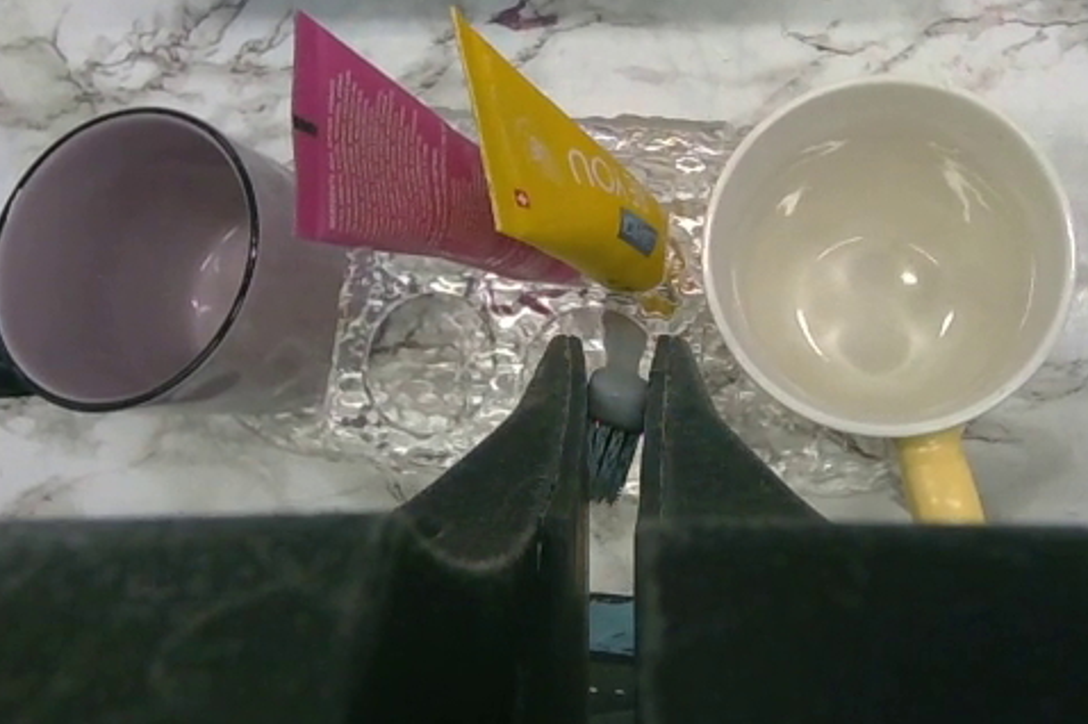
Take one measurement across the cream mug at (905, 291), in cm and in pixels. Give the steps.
Actual size ≈ 7.8 cm
Edge pixels: (711, 210), (1045, 349)
Size in the image = √((1045 − 711)² + (349 − 210)²) = 362 px
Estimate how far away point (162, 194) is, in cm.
29.7
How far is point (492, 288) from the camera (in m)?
0.32
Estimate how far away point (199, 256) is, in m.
0.33
